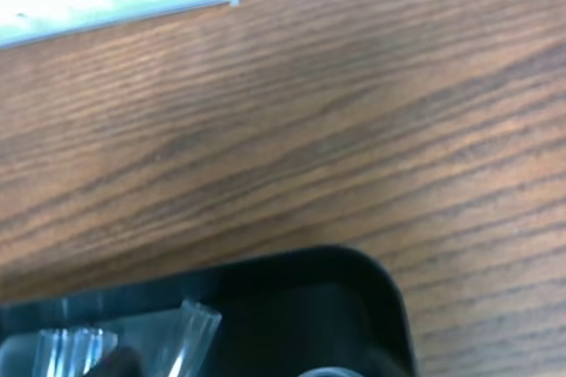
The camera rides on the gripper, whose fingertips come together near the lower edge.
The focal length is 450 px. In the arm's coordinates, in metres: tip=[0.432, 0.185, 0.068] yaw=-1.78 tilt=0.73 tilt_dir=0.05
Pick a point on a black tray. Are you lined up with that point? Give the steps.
Black tray: at (309, 305)
Going straight down, the gripper lands at: (293, 355)
Gap right in the image ≈ 0.006 m
Gap up in the image ≈ 0.020 m
Image right, in the arm's axes = (cos(yaw), sin(yaw)) = (cos(-1.78), sin(-1.78)) = (-0.208, -0.978)
Image up, in the arm's axes = (-sin(yaw), cos(yaw)) = (0.978, -0.208)
Move = gap right × image right + gap up × image up = 0.006 × (-0.208, -0.978) + 0.020 × (0.978, -0.208) = (0.018, -0.010) m
New position = tip + move = (0.432, 0.185) + (0.018, -0.010) = (0.450, 0.175) m
Distance to move = √(0.018² + (-0.010)²) = 0.021 m
Lined up (within 0.02 m)? 0.021 ≥ 0.02, so no
